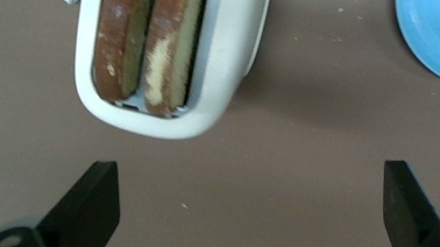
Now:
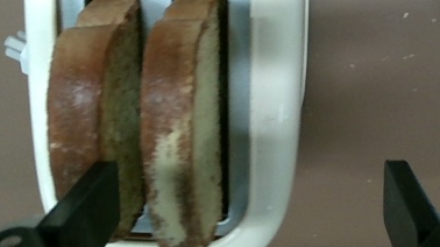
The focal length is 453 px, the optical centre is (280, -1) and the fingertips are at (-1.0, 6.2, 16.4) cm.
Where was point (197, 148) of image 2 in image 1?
[177, 55]
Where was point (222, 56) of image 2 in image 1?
[201, 8]
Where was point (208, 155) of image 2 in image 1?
[182, 63]
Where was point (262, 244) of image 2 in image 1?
[204, 126]
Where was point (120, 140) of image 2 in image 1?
[133, 42]
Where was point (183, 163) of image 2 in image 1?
[168, 57]
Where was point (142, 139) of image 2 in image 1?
[148, 40]
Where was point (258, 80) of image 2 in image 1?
[220, 27]
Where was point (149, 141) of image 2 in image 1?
[152, 41]
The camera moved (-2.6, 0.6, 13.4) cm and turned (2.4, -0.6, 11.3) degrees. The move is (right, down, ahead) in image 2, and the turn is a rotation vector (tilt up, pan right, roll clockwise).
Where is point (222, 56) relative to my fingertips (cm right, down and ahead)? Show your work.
Same point in image 1: (201, 8)
Lens distortion: small
With the camera's turn undone = (201, 8) rotated by (-2.4, 0.6, -11.3) degrees = (211, 42)
Disparity in y = 42 - 56 = -14 px
Pixels from centre = 42 - (-1) = 43 px
Depth = (focal length · move down - pixels from centre · move ahead) / disparity = (453 · 0.6 - 43 · 13.4) / (-14) = (271.8 - 576.2) / (-14) = -304.4 / (-14) = 21.7 cm
Right of the camera = (x - centre x) · depth / focal length = (222 - 280) · 21.7 / 453 = -2.8 cm
Down from the camera = (y - centre y) · depth / focal length = (56 - (-1)) · 21.7 / 453 = 2.7 cm
Offset = (right, down, depth) - fingertips = (-2.8, 2.7, 21.7) - (-1.0, 6.2, 16.4) = (-1.8, -3.5, 5.3) cm
Between the fingers? no
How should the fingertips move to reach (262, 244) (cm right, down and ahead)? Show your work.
Same point in image 1: (204, 126)
Lens distortion: small
With the camera's turn undone = (204, 126) rotated by (-2.4, 0.6, -11.3) degrees = (236, 159)
Disparity in y = 159 - 244 = -85 px
Pixels from centre = 159 - (-1) = 160 px
Depth = (focal length · move down - pixels from centre · move ahead) / disparity = (453 · 0.6 - 160 · 13.4) / (-85) = (271.8 - 2144) / (-85) = -1872.2 / (-85) = 22.0 cm
Right of the camera = (x - centre x) · depth / focal length = (262 - 280) · 22.0 / 453 = -0.9 cm
Down from the camera = (y - centre y) · depth / focal length = (244 - (-1)) · 22.0 / 453 = 11.9 cm
Offset = (right, down, depth) - fingertips = (-0.9, 11.9, 22.0) - (-1.0, 6.2, 16.4) = (0.1, 5.7, 5.6) cm
Between the fingers? no
